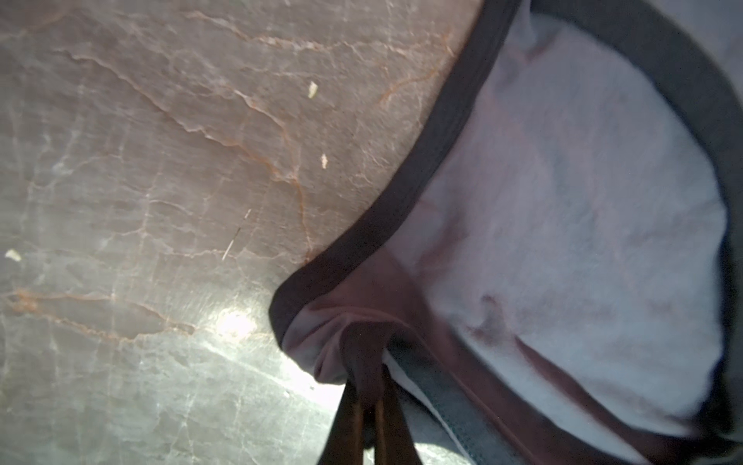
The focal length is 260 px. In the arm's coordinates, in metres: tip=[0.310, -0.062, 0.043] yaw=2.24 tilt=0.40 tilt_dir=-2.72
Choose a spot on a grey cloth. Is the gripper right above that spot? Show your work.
Grey cloth: at (563, 202)
Going straight down, the gripper lands at: (362, 336)
Gap right in the picture ~ 0.098 m
Gap up in the picture ~ 0.061 m
Picture right, in the arm's axes = (cos(yaw), sin(yaw)) = (cos(2.24), sin(2.24)) = (-0.620, 0.784)
Picture up, in the arm's axes = (-sin(yaw), cos(yaw)) = (-0.784, -0.620)
Move = gap right * picture right + gap up * picture up = 0.098 * (-0.620, 0.784) + 0.061 * (-0.784, -0.620) = (-0.109, 0.039) m
New position = tip + move = (0.310, -0.062) + (-0.109, 0.039) = (0.201, -0.023) m
Distance to move = sqrt((-0.109)**2 + 0.039**2) = 0.116 m
Lined up (within 0.02 m)? 0.116 >= 0.02, so no
